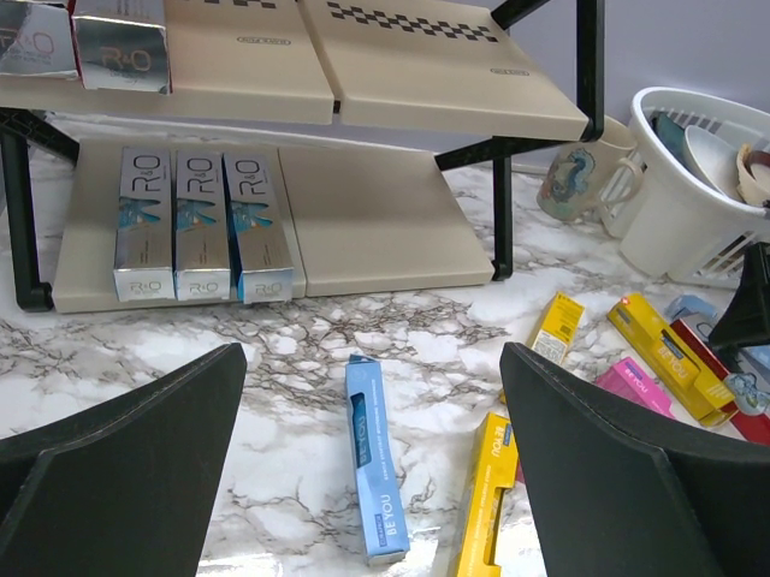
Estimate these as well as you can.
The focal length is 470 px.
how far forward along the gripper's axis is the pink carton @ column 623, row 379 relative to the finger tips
roughly 17.0 cm
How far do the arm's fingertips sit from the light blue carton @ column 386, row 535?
roughly 25.0 cm
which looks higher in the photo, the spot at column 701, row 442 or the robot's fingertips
the robot's fingertips
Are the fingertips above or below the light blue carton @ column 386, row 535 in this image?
above
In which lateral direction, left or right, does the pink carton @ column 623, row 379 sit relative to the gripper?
right
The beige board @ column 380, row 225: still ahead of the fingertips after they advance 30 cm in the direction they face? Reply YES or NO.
YES
